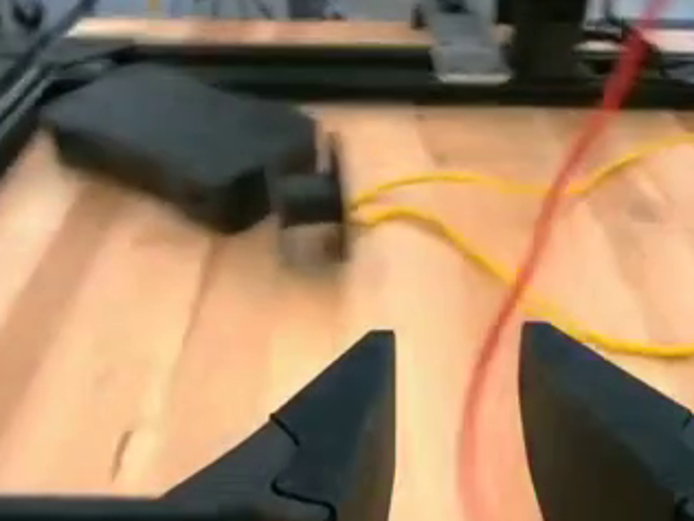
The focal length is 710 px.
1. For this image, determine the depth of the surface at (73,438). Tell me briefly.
Its depth is about 0.290 m.
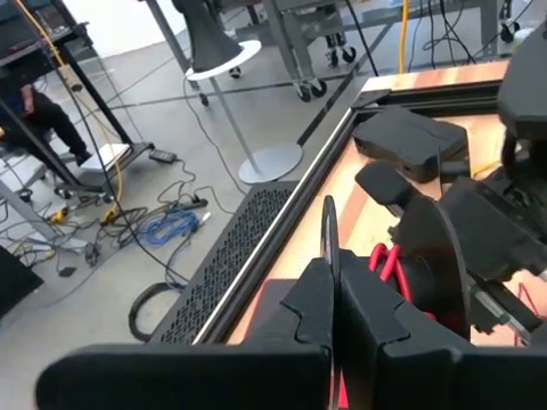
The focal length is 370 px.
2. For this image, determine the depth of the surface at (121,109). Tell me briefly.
Its depth is about 4.016 m.
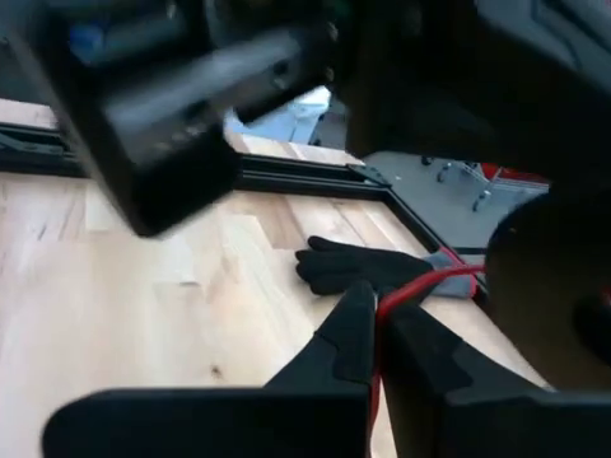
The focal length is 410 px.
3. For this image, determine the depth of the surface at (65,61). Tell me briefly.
Its depth is about 0.067 m.
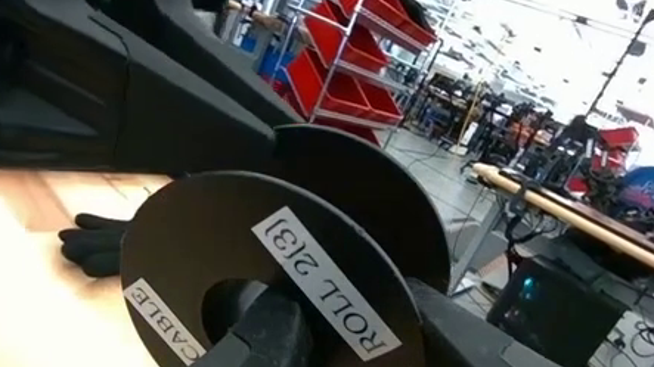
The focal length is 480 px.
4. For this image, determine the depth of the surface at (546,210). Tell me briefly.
Its depth is about 2.128 m.
